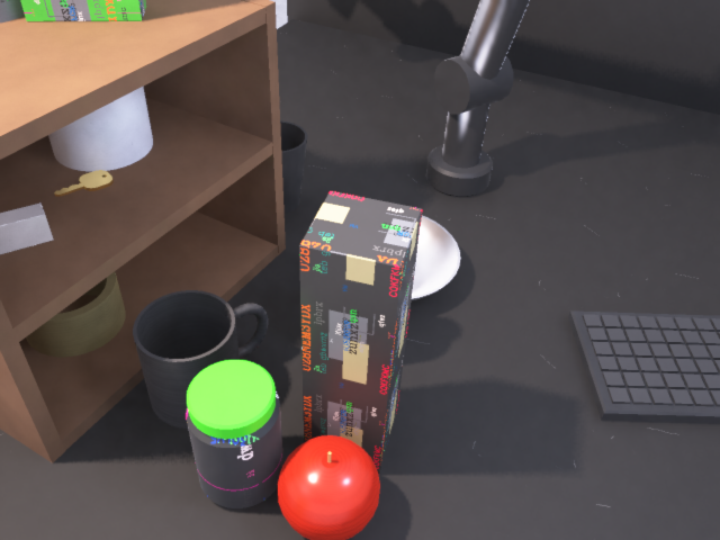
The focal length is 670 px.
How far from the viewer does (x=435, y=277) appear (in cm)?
72.9

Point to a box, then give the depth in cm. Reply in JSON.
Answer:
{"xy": [356, 317], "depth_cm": 44.5}

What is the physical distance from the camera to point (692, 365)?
640 millimetres

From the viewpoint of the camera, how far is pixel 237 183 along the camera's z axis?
73.0 cm

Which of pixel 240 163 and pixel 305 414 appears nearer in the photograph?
pixel 305 414

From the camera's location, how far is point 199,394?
0.477m

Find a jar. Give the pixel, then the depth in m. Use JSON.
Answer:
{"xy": [235, 432], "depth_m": 0.462}

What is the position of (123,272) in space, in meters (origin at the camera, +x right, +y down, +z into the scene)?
(-0.251, 0.003, 0.710)

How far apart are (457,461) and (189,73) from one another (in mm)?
453

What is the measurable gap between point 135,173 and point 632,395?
497mm

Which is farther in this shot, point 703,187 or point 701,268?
point 703,187

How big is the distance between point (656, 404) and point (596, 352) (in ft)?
0.232

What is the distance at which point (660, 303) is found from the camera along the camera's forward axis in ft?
2.391

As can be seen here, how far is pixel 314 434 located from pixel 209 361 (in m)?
0.103

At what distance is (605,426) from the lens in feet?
1.975

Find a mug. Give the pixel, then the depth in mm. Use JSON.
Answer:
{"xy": [188, 336], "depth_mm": 620}

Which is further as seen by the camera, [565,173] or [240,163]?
[565,173]

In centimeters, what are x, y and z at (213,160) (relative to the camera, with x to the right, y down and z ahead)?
(-14.0, -10.4, 63.7)

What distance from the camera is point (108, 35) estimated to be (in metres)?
0.521

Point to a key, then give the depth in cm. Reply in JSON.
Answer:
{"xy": [89, 182], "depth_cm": 59.5}

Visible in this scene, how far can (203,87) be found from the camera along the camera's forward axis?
0.674 meters
